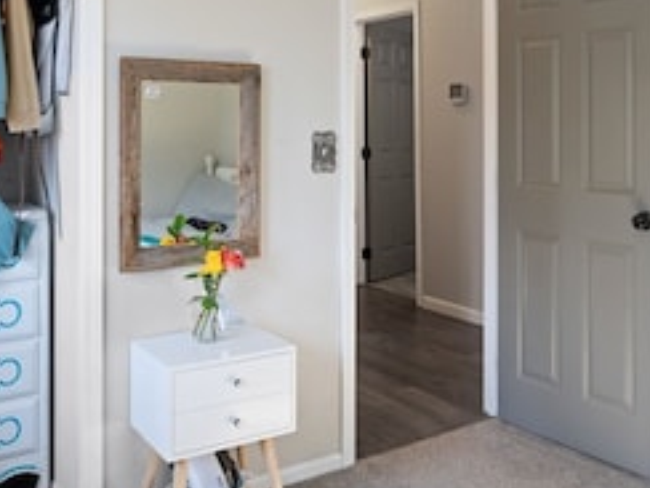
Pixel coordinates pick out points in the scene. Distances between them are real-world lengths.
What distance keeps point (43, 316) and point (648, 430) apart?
218 cm

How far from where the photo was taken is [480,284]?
518 cm

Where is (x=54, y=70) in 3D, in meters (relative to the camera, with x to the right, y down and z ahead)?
(-0.88, -0.58, 2.63)

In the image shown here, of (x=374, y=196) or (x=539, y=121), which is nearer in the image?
(x=539, y=121)

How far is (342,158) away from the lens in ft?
9.98

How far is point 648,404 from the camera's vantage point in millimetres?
2954

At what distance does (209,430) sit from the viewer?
252 cm

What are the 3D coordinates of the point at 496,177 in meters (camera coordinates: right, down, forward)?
(0.76, -0.30, 3.49)

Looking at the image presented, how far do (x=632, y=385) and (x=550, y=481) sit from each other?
462 mm

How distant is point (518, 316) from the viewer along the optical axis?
3464 mm

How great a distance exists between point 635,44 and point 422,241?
9.51 ft

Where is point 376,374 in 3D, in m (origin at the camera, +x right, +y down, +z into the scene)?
(0.28, 0.65, 4.26)

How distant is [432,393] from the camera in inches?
156

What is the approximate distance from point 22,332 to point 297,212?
39.9 inches

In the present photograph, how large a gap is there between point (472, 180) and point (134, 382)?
9.80ft

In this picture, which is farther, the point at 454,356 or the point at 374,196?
the point at 374,196

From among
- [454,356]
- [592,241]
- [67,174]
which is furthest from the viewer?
[454,356]

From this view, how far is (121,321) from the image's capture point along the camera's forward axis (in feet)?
8.78

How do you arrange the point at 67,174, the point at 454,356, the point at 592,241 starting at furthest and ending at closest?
the point at 454,356 → the point at 592,241 → the point at 67,174

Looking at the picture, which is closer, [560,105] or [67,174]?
[67,174]

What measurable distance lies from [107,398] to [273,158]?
962 mm

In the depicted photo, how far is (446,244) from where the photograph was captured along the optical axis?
212 inches

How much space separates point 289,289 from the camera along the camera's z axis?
300 centimetres
